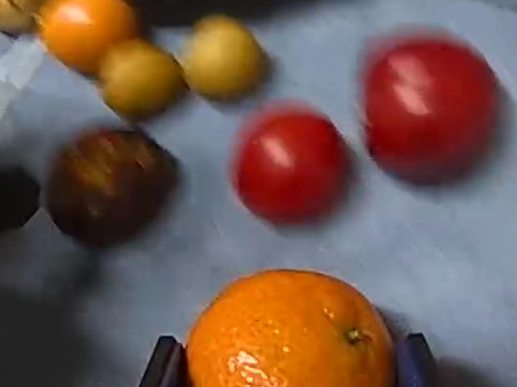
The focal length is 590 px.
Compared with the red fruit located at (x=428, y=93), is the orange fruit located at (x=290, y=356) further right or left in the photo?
left
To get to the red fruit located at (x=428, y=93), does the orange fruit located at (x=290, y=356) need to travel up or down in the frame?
up
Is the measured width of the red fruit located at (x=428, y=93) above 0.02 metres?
yes
